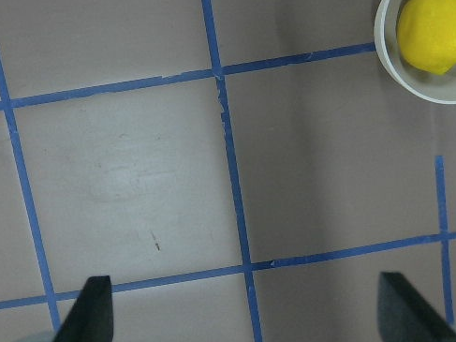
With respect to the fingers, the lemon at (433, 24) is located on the right.
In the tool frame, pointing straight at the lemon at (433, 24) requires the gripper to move up.
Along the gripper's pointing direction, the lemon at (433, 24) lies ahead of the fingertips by 287 millimeters.
